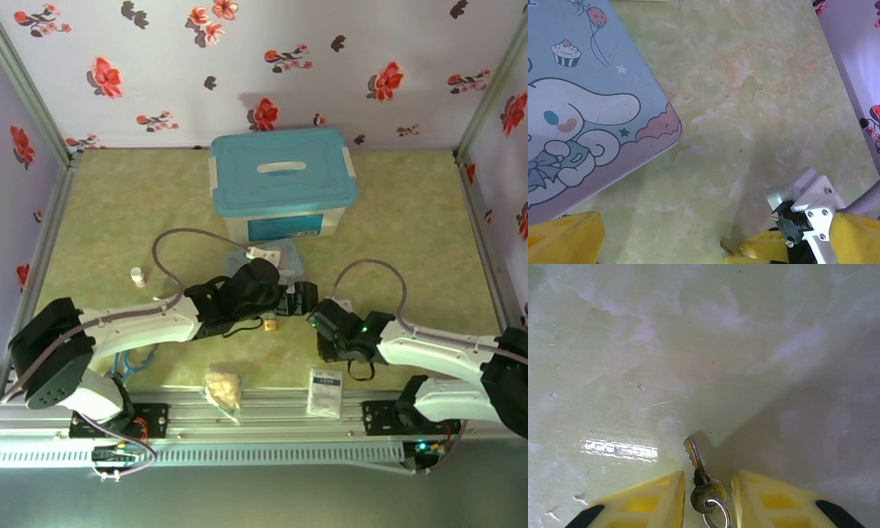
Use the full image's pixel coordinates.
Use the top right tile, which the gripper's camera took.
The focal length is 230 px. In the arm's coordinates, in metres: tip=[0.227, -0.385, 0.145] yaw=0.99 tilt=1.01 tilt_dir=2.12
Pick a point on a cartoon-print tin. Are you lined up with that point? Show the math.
Cartoon-print tin: at (586, 115)
Where the gripper would land if lowered straight down: (632, 215)
Error right in the picture ≈ -0.053 m
Error up in the picture ≈ 0.050 m
Picture right, in the arm's axes = (cos(yaw), sin(yaw)) = (cos(0.99), sin(0.99)) = (0.549, 0.836)
Picture up, in the arm's axes = (-sin(yaw), cos(yaw)) = (-0.836, 0.549)
Move = error right × picture right + error up × picture up = -0.053 × (0.549, 0.836) + 0.050 × (-0.836, 0.549) = (-0.071, -0.017) m
New position = tip + move = (0.227, -0.385) + (-0.071, -0.017) = (0.156, -0.402) m
Length of the move = √((-0.071)² + (-0.017)²) = 0.073 m
Lined up (within 0.02 m)? 0.073 ≥ 0.02, so no
